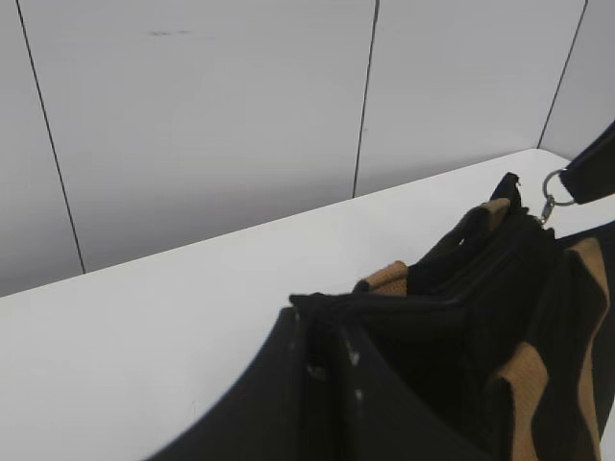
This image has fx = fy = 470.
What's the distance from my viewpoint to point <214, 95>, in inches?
21.6 inches
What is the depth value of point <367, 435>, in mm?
67 millimeters
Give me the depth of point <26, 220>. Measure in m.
0.518 meters
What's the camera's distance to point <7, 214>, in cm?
50.6 centimeters
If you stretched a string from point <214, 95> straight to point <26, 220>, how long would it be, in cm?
24.7 centimeters
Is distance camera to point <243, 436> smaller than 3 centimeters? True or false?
false
